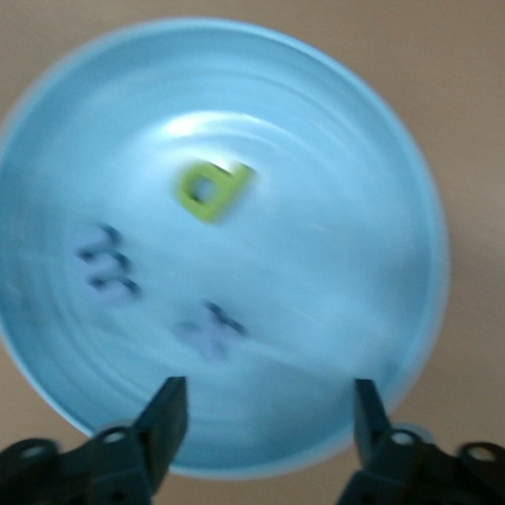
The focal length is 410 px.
distance from fingertips to the small green letter? 3.9 inches.
